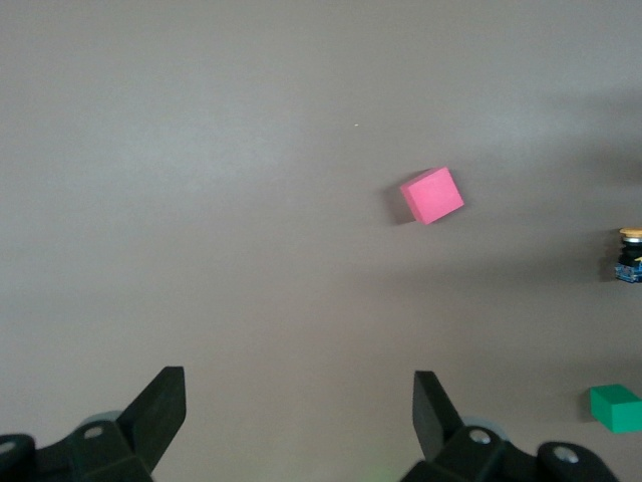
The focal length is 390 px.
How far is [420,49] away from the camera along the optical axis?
55.2 cm

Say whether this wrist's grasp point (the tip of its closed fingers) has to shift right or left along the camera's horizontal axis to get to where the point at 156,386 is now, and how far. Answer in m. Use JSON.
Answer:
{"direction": "left", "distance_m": 0.046}

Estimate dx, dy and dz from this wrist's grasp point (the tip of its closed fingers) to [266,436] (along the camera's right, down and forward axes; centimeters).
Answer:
(-8.8, 26.3, 49.4)

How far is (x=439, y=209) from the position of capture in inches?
21.07

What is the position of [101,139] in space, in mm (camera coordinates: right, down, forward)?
(-333, -159, 578)

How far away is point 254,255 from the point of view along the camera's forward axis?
0.606 m

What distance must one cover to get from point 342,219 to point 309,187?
70 millimetres

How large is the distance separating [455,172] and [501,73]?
0.497 ft

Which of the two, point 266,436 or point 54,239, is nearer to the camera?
point 54,239

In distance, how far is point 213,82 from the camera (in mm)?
563

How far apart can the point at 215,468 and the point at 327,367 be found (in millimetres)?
273

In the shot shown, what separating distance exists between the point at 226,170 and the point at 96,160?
19.7cm

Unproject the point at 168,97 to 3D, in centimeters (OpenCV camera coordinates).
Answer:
(-22.9, -21.6, 56.7)

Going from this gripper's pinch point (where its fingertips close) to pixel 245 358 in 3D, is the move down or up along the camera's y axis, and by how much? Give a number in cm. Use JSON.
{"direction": "down", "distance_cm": 12.4}

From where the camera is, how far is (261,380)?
0.641 meters

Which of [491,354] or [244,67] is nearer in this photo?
[244,67]

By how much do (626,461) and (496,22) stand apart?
2.437ft

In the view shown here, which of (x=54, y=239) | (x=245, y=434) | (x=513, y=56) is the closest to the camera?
(x=513, y=56)

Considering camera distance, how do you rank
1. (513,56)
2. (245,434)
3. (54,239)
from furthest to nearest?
(245,434) → (54,239) → (513,56)

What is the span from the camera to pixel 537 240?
598 mm

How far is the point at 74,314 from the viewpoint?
0.626 m

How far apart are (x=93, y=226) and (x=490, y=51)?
64.7 cm

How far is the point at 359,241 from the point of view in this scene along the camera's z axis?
1.969 ft

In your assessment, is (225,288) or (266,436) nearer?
(225,288)

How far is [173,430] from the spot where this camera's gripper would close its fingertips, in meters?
0.051

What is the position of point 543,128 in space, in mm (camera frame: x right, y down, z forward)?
(323, -173, 569)

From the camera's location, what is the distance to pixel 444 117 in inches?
22.36
